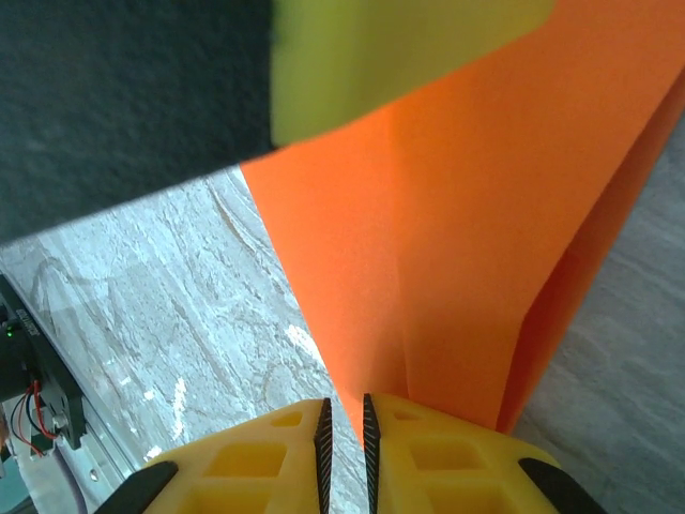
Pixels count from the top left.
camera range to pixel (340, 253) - 0.094 metres.
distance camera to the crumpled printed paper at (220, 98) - Not in this picture.
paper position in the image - (460, 237)
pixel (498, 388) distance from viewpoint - 0.077 metres.
